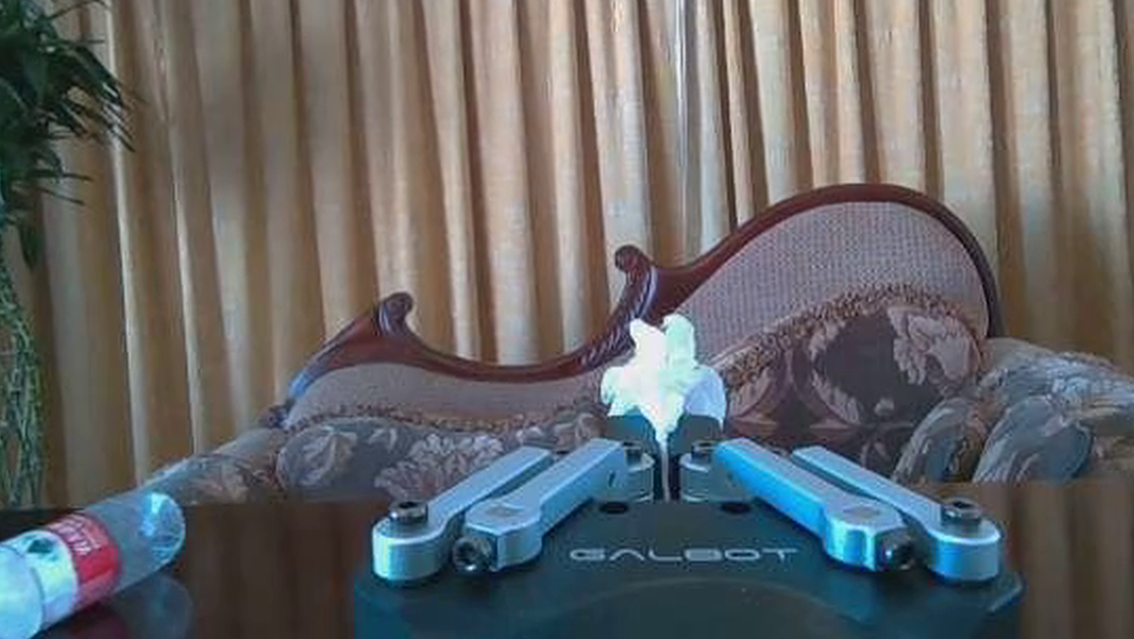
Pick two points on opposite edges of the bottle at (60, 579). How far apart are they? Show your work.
Physical size ≈ 6.1 cm
Edges: (38, 527), (75, 612)
Apparent size = √((75 − 38)² + (612 − 527)²) = 93 px
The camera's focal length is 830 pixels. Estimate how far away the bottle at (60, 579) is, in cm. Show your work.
Distance from the camera = focal length × physical size ÷ apparent size = 830 × 6.1 ÷ 93 = 54.4 cm
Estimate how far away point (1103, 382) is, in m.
1.34
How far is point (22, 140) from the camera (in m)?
1.91
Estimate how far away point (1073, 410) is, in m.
1.26
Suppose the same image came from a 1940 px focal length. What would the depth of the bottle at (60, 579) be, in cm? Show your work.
Distance from the camera = focal length × physical size ÷ apparent size = 1940 × 6.1 ÷ 93 = 127.2 cm
